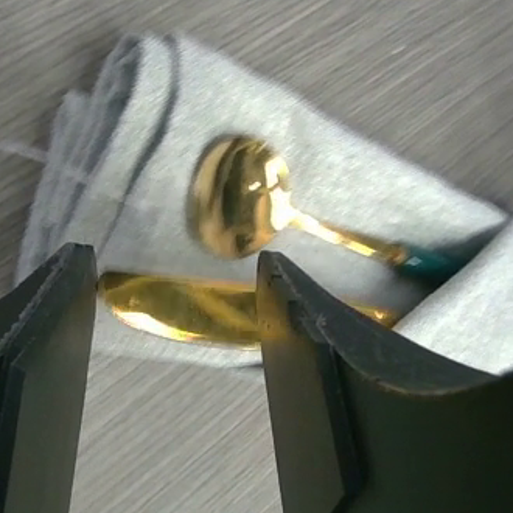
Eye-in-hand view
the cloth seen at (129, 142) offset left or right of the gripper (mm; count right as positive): -14
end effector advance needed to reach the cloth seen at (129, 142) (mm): 44
